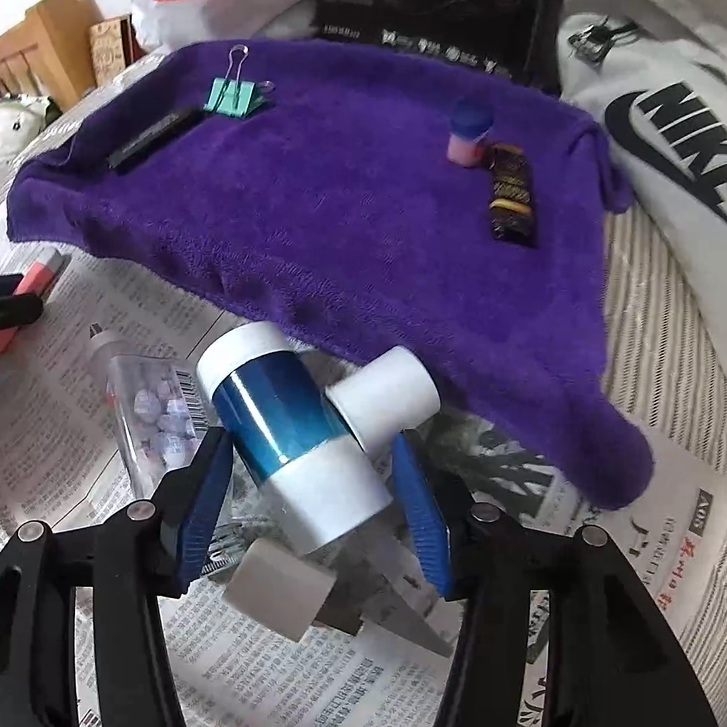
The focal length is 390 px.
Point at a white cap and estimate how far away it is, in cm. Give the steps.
Position in the image: (391, 395)
Edges: (347, 425), (426, 369)
Size in the image = √((426 − 347)² + (425 − 369)²) = 97 px
Actual size ≈ 3.1 cm
Distance = focal length × actual size / size in the image = 390 × 3.1 / 97 = 12.5 cm
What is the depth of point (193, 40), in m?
0.305
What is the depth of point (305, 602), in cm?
9.5
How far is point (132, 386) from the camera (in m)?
0.123
